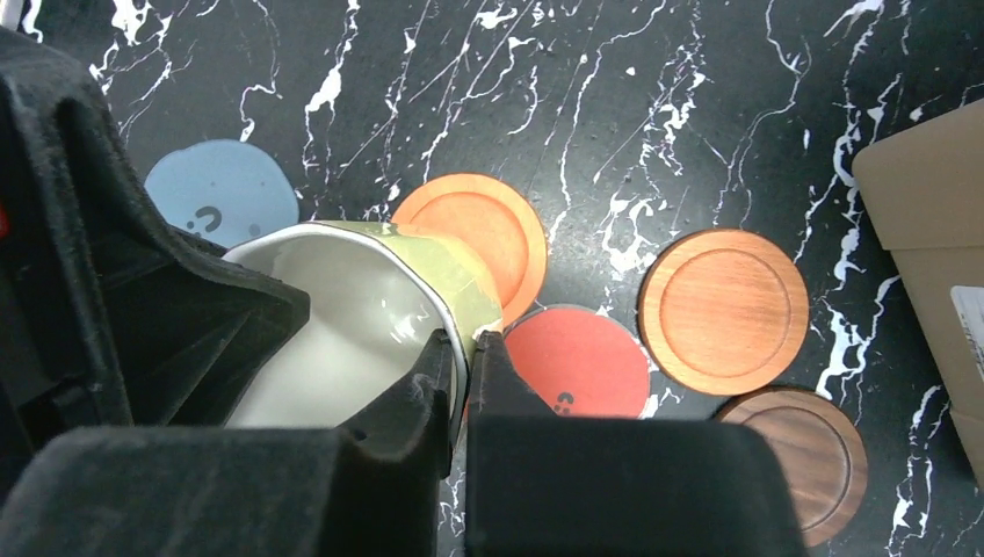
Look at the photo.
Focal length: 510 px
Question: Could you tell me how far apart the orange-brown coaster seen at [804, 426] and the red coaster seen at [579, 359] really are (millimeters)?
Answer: 126 millimeters

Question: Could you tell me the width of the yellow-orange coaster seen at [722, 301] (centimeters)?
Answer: 8.9 centimeters

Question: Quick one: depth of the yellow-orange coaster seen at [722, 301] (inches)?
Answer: 10.6 inches

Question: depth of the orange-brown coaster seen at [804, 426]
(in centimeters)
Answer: 26.9 centimeters

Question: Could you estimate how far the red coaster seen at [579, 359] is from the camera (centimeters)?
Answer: 27.7 centimeters

